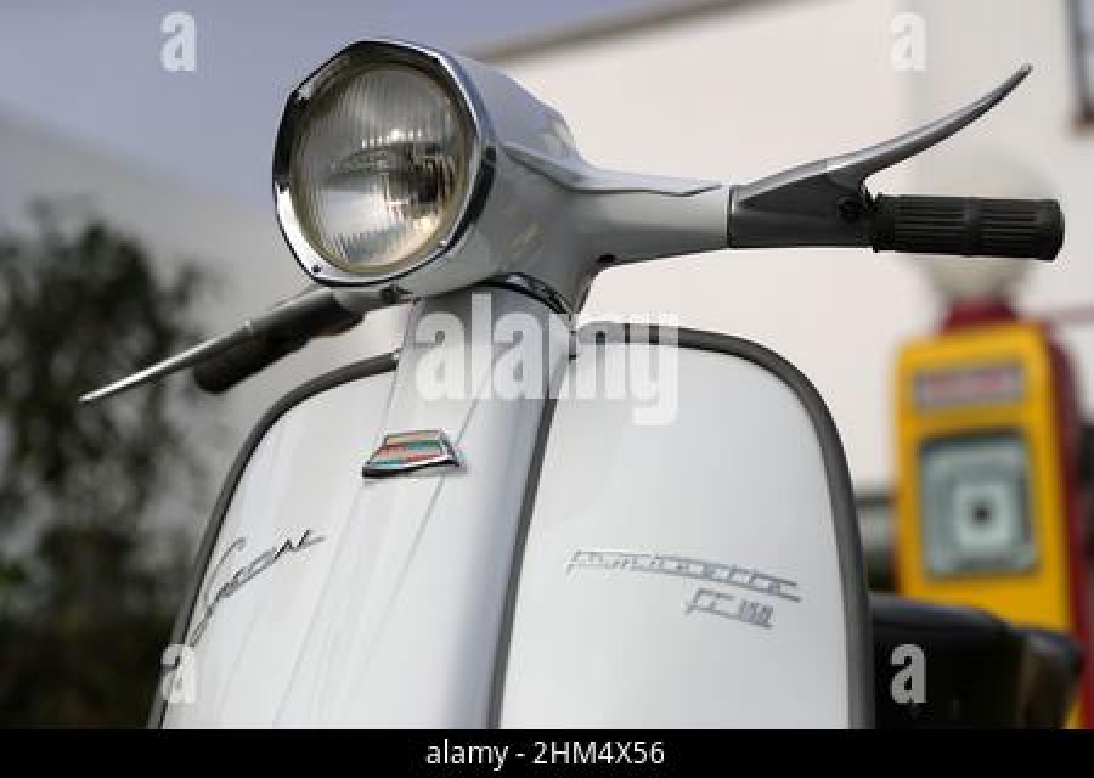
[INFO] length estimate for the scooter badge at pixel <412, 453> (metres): 0.05
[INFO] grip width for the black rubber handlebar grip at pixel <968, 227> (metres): 0.04
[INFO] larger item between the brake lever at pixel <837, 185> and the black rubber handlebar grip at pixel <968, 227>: brake lever
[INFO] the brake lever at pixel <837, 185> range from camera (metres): 1.41
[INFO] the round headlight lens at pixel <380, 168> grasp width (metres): 0.12
